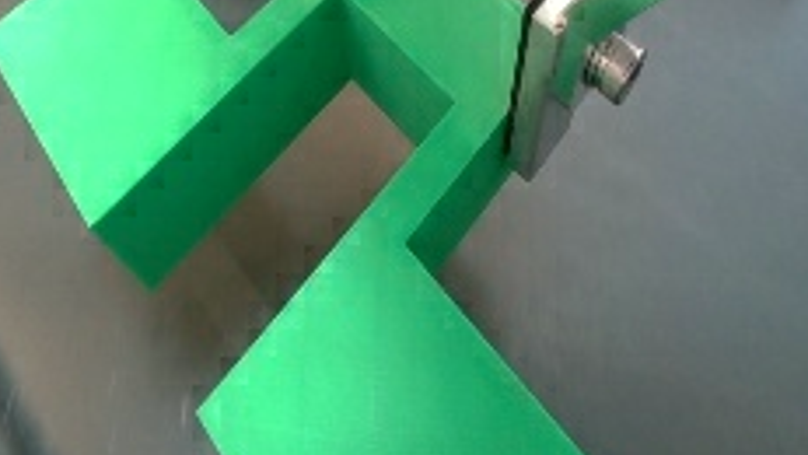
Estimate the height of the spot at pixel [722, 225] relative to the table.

0.0 cm

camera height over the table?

17.6 cm

